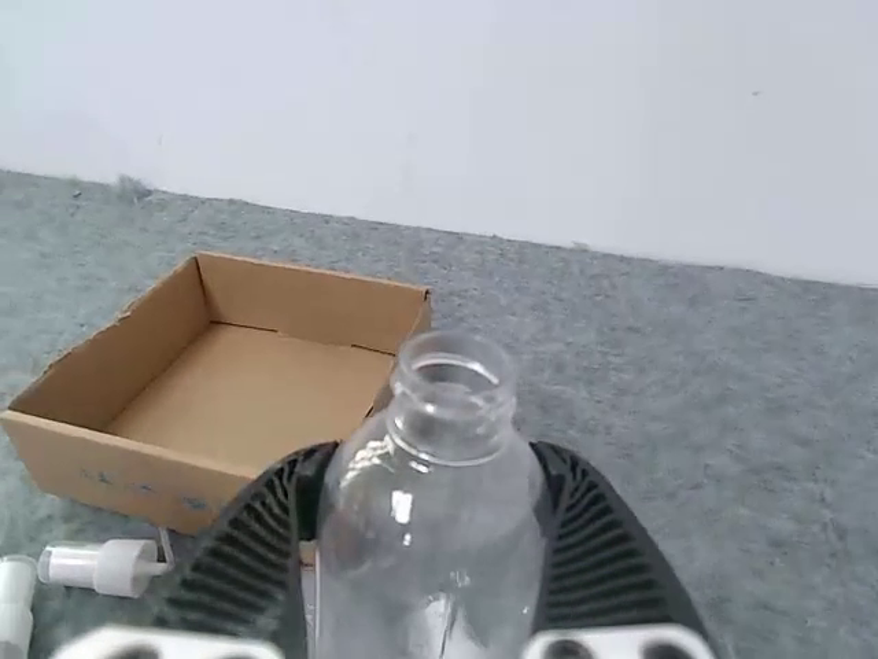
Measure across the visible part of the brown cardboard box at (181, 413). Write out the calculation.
Real size ≈ 18.6 cm
Edges: (72, 497), (359, 277)
Size in the image = sqrt((359 - 72)^2 + (497 - 277)^2) = 362 px
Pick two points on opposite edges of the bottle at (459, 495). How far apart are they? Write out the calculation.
Real size ≈ 4.1 cm
Edges: (323, 494), (547, 497)
Size in the image = sqrt((547 - 323)^2 + (497 - 494)^2) = 224 px
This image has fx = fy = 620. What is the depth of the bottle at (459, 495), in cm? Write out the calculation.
Distance from the camera = focal length * real size / size in the image = 620 * 4.1 / 224 = 11.3 cm
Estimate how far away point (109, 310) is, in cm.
43.2
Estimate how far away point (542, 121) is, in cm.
45.7
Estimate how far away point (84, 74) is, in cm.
53.0
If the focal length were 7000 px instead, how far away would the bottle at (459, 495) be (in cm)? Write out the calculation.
Distance from the camera = focal length * real size / size in the image = 7000 * 4.1 / 224 = 128.1 cm
